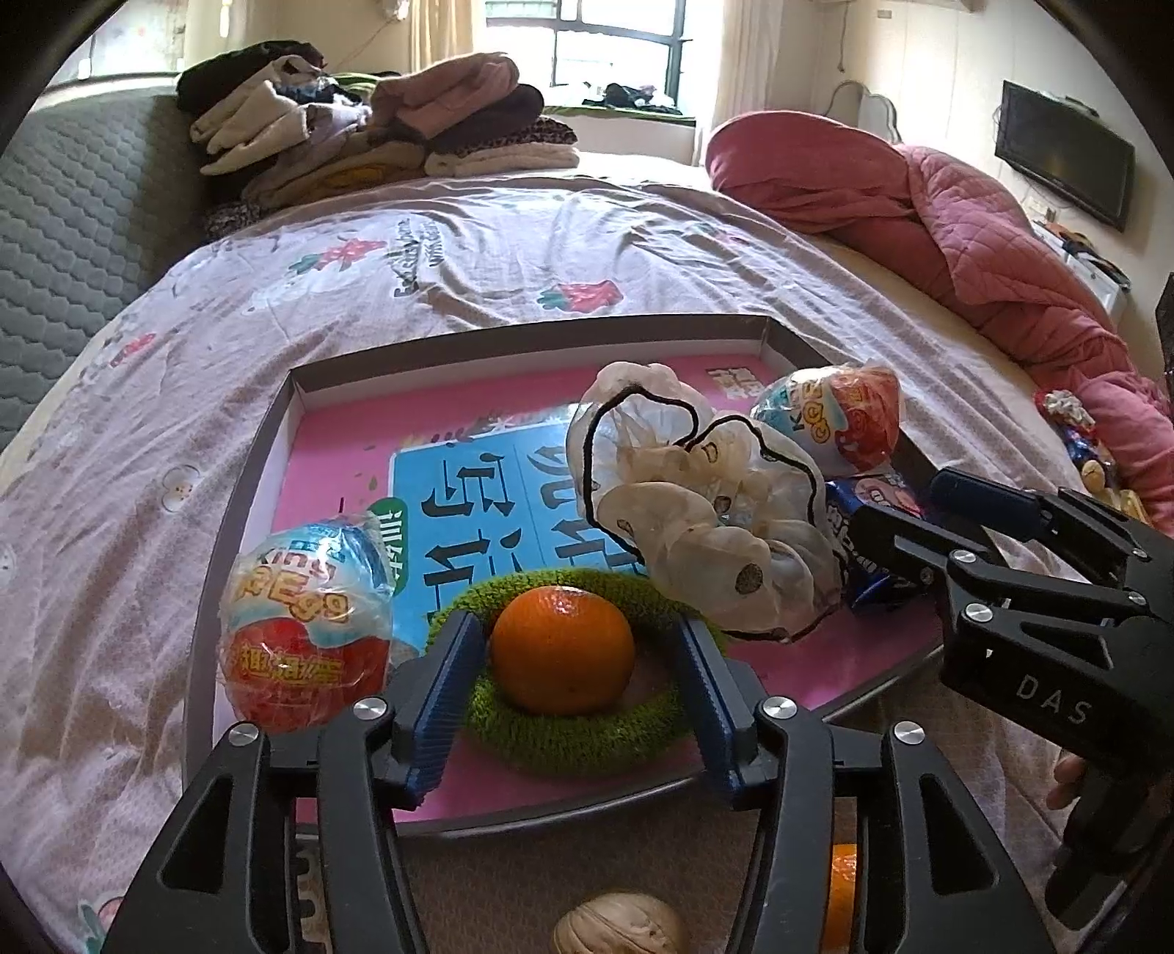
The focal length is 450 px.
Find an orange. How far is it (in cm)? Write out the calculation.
Pixel: (560, 643)
Opposite edges: (489, 650), (635, 650)
Size in pixels = 635 − 489 = 146 px
Physical size ≈ 3.8 cm
Depth = focal length × physical size / size in pixels = 450 × 3.8 / 146 = 11.7 cm
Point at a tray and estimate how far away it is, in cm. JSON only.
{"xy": [340, 419], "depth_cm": 21.8}
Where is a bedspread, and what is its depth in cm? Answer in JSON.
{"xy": [833, 180], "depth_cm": 53.1}
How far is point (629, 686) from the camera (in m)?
0.122
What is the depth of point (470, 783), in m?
0.110
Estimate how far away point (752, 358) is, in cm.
27.2
